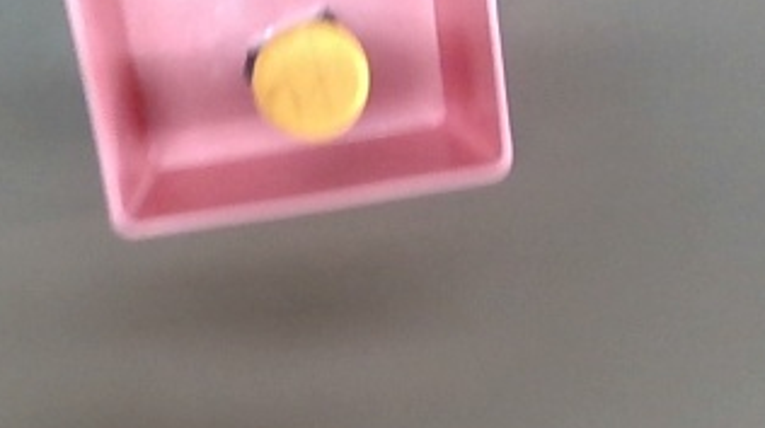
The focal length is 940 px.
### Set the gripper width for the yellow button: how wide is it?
3.9 centimeters

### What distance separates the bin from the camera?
34.8 centimeters

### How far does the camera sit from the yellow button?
31.3 centimeters

